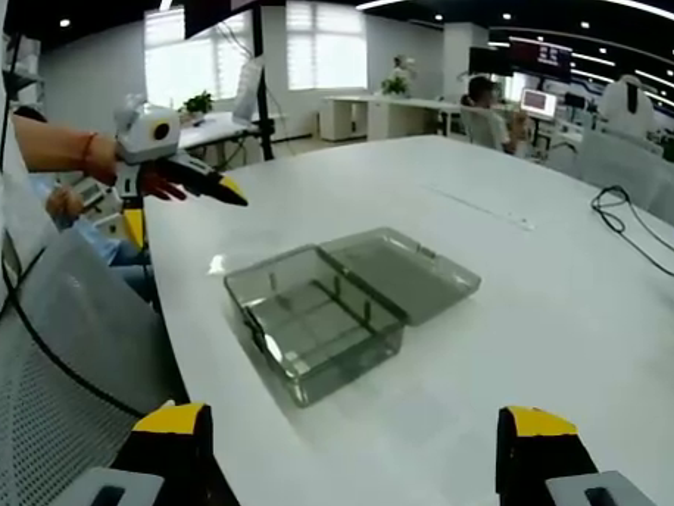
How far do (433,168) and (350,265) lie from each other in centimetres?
56.6

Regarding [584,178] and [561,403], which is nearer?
[561,403]

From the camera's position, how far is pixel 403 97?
4.088 m

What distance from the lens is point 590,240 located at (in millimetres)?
447

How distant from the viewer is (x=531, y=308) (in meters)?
0.310

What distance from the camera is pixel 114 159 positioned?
0.990ft

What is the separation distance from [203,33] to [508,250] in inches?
210.85

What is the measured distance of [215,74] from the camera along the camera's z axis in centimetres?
408.7

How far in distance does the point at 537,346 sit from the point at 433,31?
744.8 centimetres

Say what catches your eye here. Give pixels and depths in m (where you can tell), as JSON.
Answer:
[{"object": "mesh chair", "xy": [31, 427]}, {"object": "box", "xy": [320, 316], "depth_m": 0.321}]

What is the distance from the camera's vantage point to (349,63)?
5.007m

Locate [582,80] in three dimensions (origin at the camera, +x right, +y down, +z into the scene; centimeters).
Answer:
(488.5, -367.5, 412.7)

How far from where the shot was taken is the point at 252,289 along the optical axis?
0.334 meters

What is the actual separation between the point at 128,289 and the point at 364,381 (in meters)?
0.284

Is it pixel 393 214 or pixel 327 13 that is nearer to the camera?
pixel 393 214

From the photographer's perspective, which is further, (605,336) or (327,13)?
(327,13)

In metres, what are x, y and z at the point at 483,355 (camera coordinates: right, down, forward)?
(0.138, 0.096, 0.261)

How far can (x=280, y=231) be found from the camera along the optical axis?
1.636 ft
